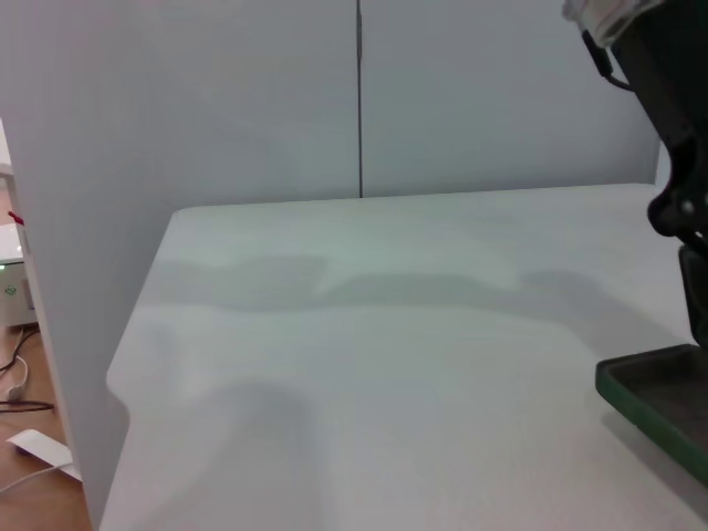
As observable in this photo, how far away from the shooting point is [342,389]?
0.41m

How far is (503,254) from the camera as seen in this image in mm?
626

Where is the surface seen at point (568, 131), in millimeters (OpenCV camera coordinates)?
(251, -166, 820)

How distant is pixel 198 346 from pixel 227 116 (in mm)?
350

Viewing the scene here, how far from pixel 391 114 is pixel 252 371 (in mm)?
425

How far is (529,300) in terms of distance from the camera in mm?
538

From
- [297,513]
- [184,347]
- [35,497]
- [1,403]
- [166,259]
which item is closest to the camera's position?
[297,513]

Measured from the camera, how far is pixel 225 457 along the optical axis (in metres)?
0.35

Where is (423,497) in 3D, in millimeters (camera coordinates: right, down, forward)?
(30, 113, 330)

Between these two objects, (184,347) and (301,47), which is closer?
(184,347)

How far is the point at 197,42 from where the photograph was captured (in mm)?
697

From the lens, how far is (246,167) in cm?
75.7

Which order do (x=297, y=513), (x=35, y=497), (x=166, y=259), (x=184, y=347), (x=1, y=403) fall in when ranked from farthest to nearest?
(x=1, y=403) → (x=35, y=497) → (x=166, y=259) → (x=184, y=347) → (x=297, y=513)

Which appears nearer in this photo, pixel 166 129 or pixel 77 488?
pixel 166 129

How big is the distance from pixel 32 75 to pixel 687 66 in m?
0.61

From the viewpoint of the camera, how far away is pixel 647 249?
645 mm

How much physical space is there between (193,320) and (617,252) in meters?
0.40

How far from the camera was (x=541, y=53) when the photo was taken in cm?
77.2

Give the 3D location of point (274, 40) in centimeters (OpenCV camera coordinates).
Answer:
(-9.1, -23.9, 70.9)

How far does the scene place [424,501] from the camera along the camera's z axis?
328 millimetres

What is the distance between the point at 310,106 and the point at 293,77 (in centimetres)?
3.6

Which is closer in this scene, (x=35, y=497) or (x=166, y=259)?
(x=166, y=259)

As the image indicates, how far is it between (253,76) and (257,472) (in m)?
0.49
